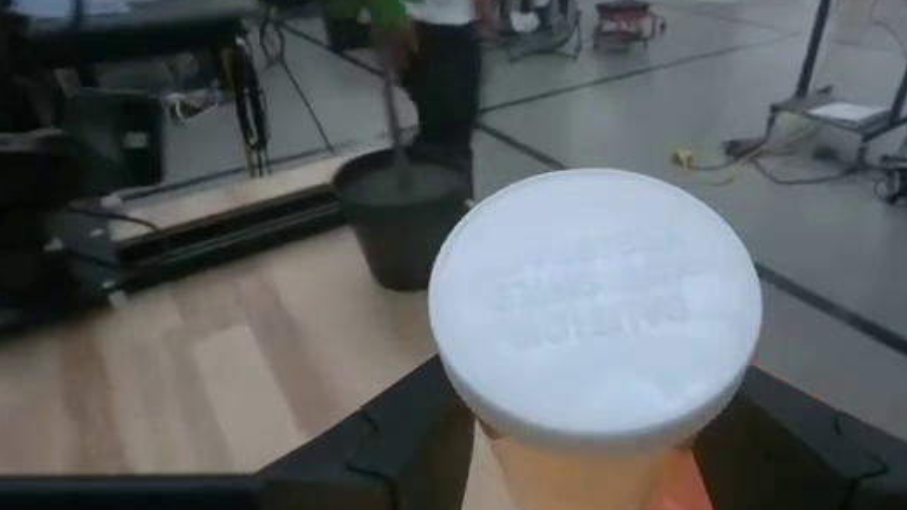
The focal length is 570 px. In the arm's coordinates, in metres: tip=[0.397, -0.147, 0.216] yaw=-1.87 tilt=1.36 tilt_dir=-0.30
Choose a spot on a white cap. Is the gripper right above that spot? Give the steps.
White cap: pixel (596, 284)
Where the gripper would land: (580, 360)
Offset right in the image ≈ -0.001 m
Offset up in the image ≈ -0.019 m (measured in the arm's xy plane; from this camera angle, the point appears above the landing spot)
Image right, in the arm's axes = (cos(yaw), sin(yaw)) = (cos(-1.87), sin(-1.87)) = (-0.295, -0.956)
Image up, in the arm's axes = (-sin(yaw), cos(yaw)) = (0.956, -0.295)
Move = offset right · image right + offset up · image up = -0.001 · (-0.295, -0.956) + (-0.019) · (0.956, -0.295) = (-0.018, 0.007) m
Goal = tip + move = (0.397, -0.147) + (-0.018, 0.007) = (0.379, -0.140) m
Length of the move = √((-0.018)² + 0.007²) = 0.019 m
Lined up (within 0.02 m)? 0.019 < 0.02, so yes
